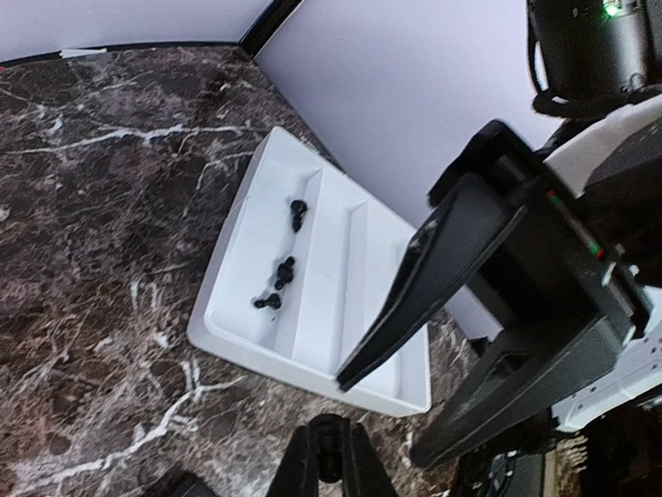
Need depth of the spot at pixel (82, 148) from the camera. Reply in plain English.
I'd say 10.5 inches.

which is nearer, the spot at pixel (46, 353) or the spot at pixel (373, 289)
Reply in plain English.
The spot at pixel (46, 353) is nearer.

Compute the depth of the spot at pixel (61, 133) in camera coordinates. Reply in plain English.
About 10.0 inches.

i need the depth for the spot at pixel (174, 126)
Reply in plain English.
It's roughly 14.0 inches from the lens.

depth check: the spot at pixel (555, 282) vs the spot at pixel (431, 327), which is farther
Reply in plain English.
The spot at pixel (431, 327), by depth.

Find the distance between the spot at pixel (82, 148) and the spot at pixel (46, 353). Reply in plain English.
It comes to 7.3 inches.

